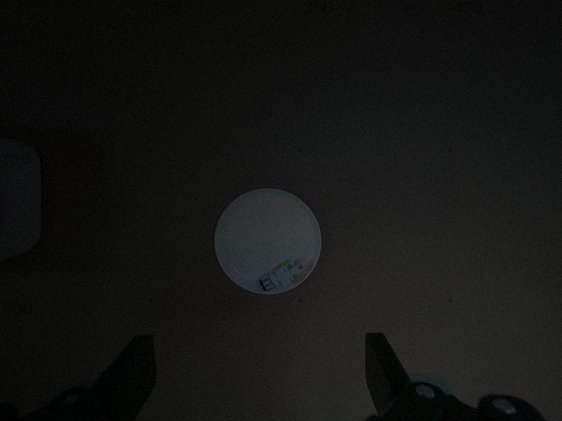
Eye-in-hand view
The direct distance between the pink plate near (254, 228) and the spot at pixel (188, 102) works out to 25 centimeters.
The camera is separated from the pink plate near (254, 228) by 63 centimeters.
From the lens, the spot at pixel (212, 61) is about 61 centimeters away.
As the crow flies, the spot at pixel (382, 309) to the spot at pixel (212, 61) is 53 centimeters.
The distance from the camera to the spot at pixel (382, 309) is 64 centimeters.
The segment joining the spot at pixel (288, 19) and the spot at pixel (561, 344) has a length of 76 centimeters.
